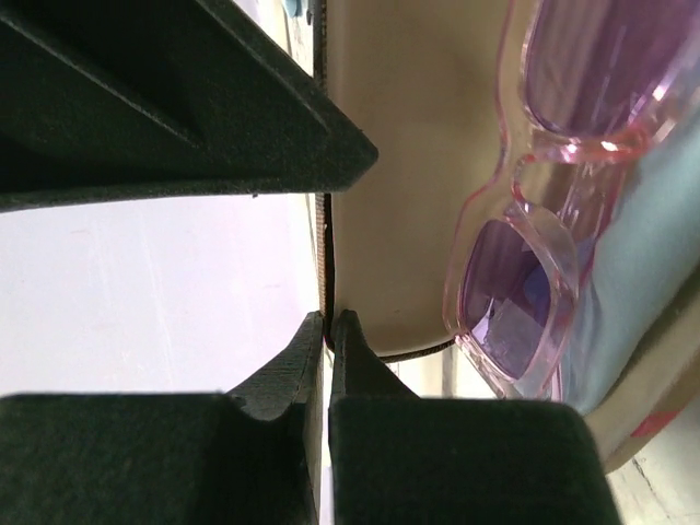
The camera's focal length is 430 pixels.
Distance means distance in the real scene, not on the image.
Can you measure the spot at 115,316 to the spot at 116,365? A rough figure will do.
Answer: Estimated: 71mm.
What's the distance from my viewpoint to the spot at 116,365? A rough figure will do.
Answer: 615mm or so.
the depth at the spot at 651,503? A rough figure will do.
Answer: About 124mm from the camera.
distance from camera to the spot at 429,213? A rough figure will do.
Answer: Roughly 136mm from the viewpoint.
Between the spot at 337,242 and the spot at 115,316, what's closest to the camera?
Answer: Looks like the spot at 337,242.
Distance of the spot at 651,503 relative to the spot at 429,213? A rough figure will do.
Answer: Around 107mm, point to point.
Does the spot at 521,209 appear closer to the camera than the spot at 298,143 in this picture?
Answer: No
